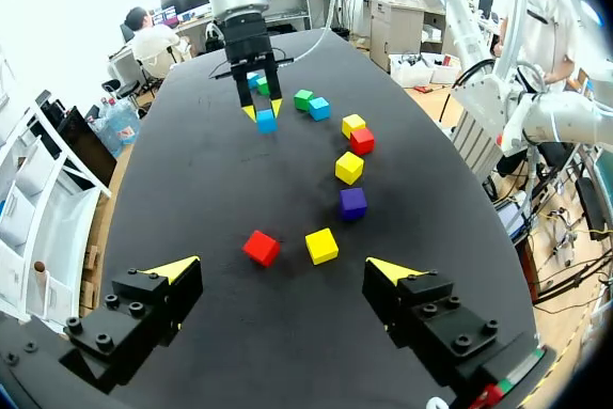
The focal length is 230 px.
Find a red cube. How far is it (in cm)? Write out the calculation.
Location: (261, 248)
Edge pixels: (249, 240), (275, 257)
Apparent size = √((275 - 249)² + (257 - 240)²) = 31 px
True size ≈ 3.7 cm
Distance = focal length · true size / apparent size = 230 · 3.7 / 31 = 27.5 cm
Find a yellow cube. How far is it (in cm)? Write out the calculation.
Location: (321, 246)
Edge pixels: (308, 251), (334, 241)
Apparent size = √((334 - 308)² + (251 - 241)²) = 28 px
True size ≈ 3.2 cm
Distance = focal length · true size / apparent size = 230 · 3.2 / 28 = 26.3 cm
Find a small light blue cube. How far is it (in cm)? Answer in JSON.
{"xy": [319, 107], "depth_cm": 39.9}
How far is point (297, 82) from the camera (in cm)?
52.3
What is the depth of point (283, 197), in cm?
32.9
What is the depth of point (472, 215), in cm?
25.1
